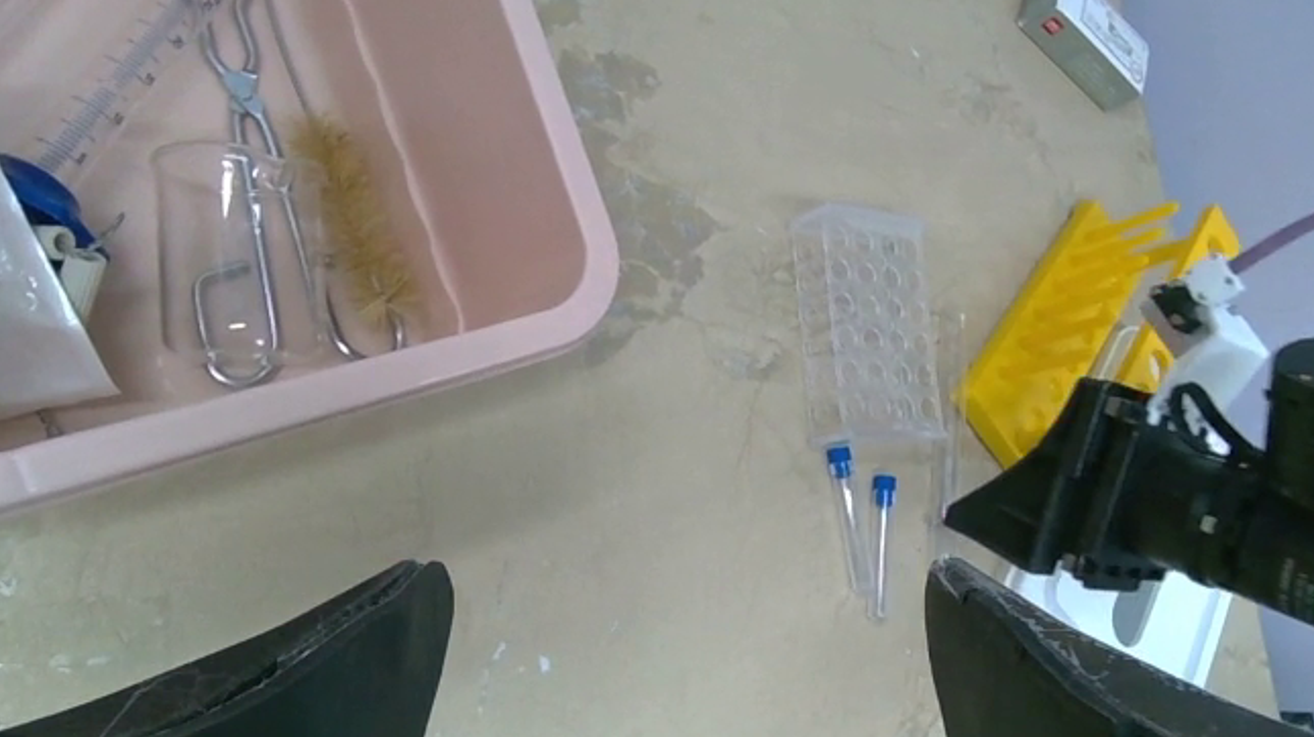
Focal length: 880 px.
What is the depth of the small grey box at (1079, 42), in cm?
66.8
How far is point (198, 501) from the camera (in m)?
0.326
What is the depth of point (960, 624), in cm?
12.8
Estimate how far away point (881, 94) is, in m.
0.570
